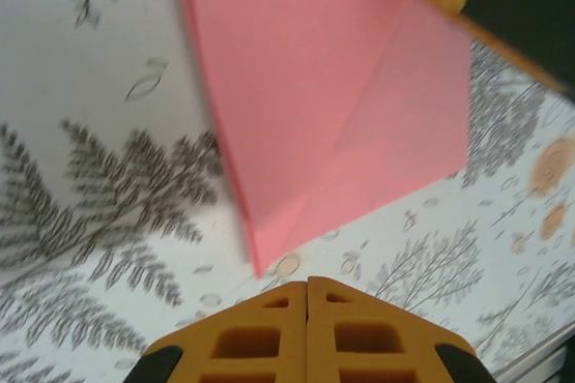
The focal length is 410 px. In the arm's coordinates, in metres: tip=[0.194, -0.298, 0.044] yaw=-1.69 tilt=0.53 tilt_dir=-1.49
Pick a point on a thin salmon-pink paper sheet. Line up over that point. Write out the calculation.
Thin salmon-pink paper sheet: at (337, 76)
Where the gripper would land: (247, 231)
Offset right in the image: about 0.030 m
Offset up in the image: about 0.044 m
Image right, in the arm's axes = (cos(yaw), sin(yaw)) = (cos(-1.69), sin(-1.69)) = (-0.119, -0.993)
Image up, in the arm's axes = (-sin(yaw), cos(yaw)) = (0.993, -0.119)
Move = offset right * image right + offset up * image up = 0.030 * (-0.119, -0.993) + 0.044 * (0.993, -0.119) = (0.040, -0.035) m
Goal = tip + move = (0.194, -0.298) + (0.040, -0.035) = (0.234, -0.333) m
Length of the move = sqrt(0.040^2 + (-0.035)^2) = 0.053 m
Already lined up (within 0.02 m)? 0.053 >= 0.02, so no
